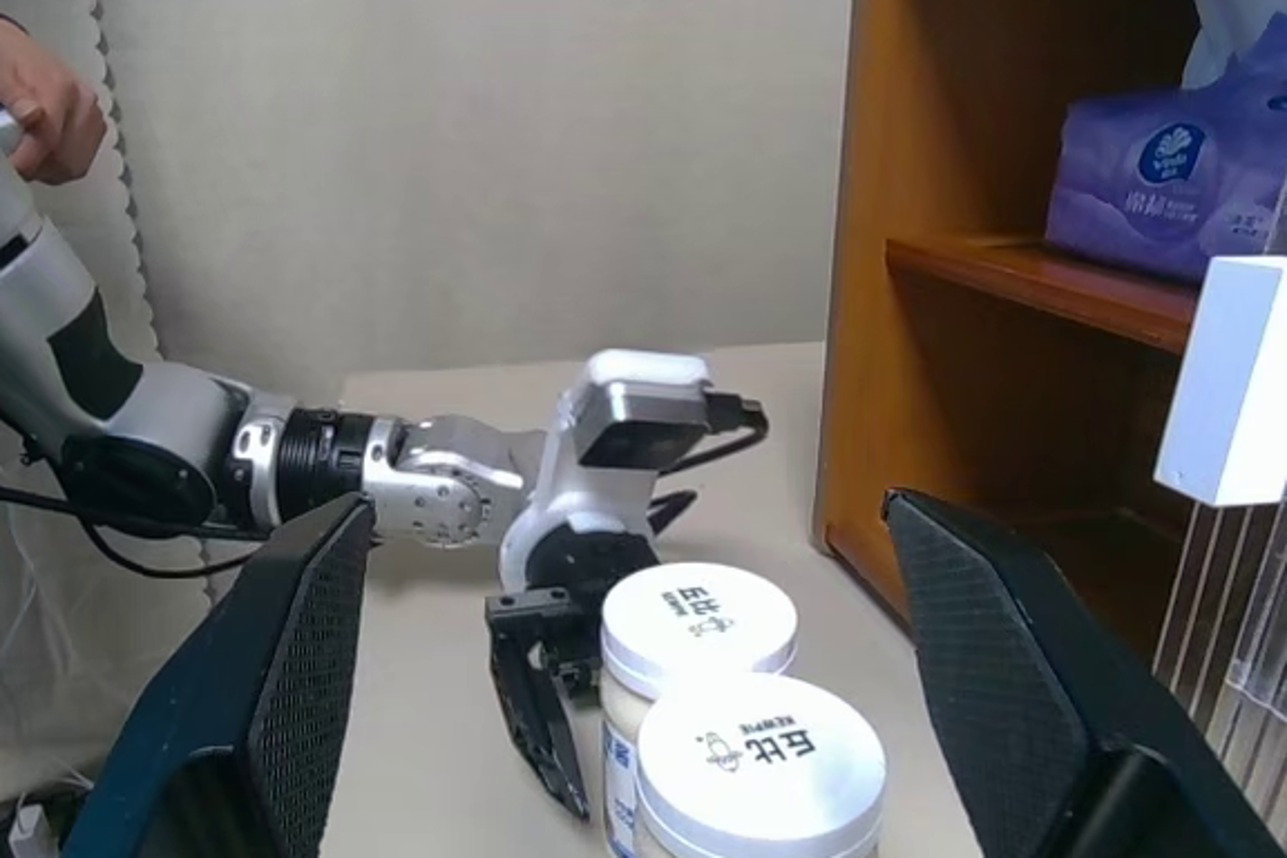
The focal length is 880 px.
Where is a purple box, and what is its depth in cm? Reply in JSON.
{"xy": [1169, 179], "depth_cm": 28.4}
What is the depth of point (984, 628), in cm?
8.3
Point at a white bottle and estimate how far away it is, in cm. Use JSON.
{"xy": [758, 767], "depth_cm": 18.9}
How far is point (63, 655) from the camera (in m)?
1.067
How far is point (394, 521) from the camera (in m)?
0.399
